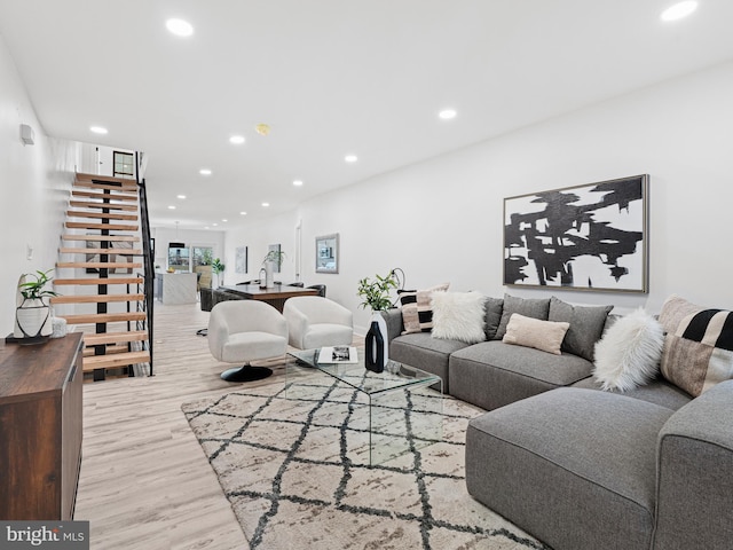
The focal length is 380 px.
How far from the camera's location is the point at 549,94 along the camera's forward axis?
122 inches

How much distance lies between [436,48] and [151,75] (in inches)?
84.3

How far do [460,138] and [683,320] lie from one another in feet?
9.06

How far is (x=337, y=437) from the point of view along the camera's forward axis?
249cm

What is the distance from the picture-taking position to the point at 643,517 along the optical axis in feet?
4.04

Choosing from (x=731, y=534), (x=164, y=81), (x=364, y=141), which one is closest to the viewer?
(x=731, y=534)

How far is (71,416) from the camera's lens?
67.3 inches

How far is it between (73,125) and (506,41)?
4260mm

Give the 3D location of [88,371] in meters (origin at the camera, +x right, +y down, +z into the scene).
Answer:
(-2.89, 1.01, 3.92)

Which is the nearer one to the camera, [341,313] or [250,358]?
[250,358]

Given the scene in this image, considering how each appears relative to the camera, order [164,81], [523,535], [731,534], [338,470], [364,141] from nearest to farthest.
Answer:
[731,534] < [523,535] < [338,470] < [164,81] < [364,141]

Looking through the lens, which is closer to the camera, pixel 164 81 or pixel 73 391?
pixel 73 391

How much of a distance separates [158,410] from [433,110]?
11.3 feet

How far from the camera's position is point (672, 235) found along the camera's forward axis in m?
2.81

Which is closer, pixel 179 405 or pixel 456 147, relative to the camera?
pixel 179 405

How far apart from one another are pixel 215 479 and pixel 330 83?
9.23 feet

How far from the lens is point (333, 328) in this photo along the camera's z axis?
4129 millimetres

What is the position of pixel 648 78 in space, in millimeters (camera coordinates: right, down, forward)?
(2117, -1473, 2826)

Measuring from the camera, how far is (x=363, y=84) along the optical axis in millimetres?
2965

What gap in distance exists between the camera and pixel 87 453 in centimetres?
226

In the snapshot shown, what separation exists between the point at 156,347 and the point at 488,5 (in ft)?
17.3

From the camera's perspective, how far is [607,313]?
2.84 m

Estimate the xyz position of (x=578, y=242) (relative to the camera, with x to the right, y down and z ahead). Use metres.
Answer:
(1.88, -0.29, 3.33)
